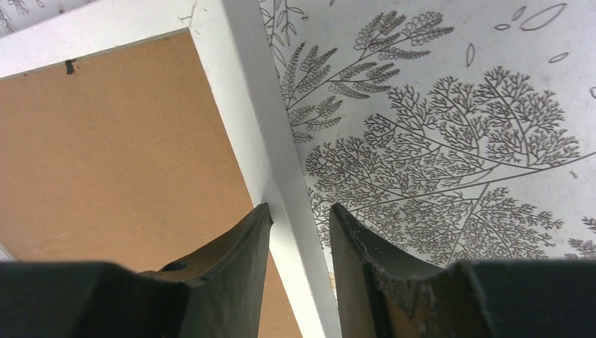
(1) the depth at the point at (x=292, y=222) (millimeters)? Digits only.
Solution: 161
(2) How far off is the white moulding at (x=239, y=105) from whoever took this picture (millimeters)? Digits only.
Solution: 135
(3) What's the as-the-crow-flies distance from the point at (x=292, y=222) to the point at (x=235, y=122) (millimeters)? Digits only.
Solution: 59
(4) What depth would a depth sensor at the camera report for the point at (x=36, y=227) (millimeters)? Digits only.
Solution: 293
